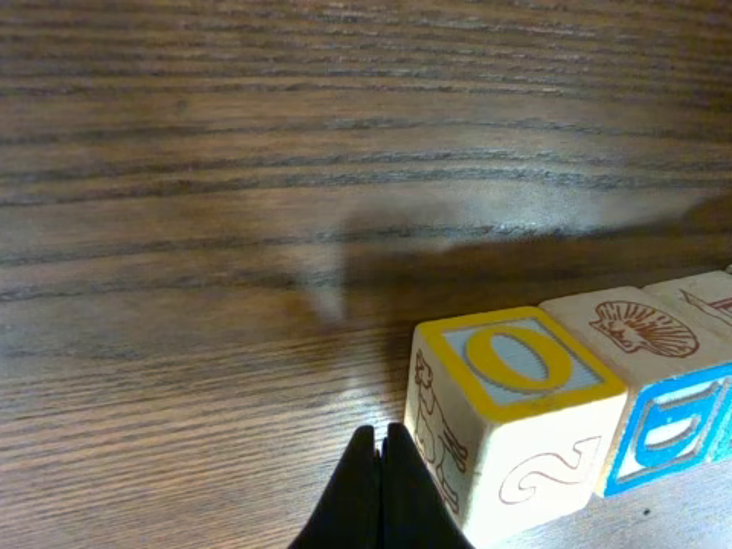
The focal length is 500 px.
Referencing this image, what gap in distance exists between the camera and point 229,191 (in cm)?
7.7

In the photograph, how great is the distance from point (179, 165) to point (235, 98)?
1.3cm

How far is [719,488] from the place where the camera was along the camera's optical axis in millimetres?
188

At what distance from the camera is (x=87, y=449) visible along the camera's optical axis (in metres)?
0.090

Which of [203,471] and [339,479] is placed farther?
[203,471]

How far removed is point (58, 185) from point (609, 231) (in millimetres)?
103

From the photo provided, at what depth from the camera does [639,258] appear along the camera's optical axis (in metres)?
0.114

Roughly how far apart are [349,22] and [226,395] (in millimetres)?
68

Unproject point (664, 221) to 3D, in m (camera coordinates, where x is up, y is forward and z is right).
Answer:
(0.012, 0.111, 0.069)

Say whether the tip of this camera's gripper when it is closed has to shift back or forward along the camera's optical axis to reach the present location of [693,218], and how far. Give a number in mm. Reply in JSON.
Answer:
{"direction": "forward", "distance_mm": 19}

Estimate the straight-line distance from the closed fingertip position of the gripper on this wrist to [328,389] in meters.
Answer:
0.016

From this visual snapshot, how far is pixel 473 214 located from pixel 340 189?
1.06 inches

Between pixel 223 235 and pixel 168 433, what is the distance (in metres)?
0.041

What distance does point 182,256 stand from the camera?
0.080 m

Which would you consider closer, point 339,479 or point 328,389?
point 339,479

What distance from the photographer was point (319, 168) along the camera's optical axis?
0.080 m

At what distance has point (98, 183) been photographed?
0.071 m

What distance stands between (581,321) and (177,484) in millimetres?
89

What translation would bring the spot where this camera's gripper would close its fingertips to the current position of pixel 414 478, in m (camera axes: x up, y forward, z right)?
(0.004, -0.023, 0.004)

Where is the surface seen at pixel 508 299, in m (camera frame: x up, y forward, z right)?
(-0.005, 0.106, 0.031)

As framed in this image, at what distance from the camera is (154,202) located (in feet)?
0.245

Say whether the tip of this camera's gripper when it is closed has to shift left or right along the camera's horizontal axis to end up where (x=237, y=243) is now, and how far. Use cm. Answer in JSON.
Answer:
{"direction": "left", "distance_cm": 2.4}

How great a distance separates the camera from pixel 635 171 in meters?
0.101

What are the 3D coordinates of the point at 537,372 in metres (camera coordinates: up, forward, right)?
(-0.017, 0.086, 0.030)
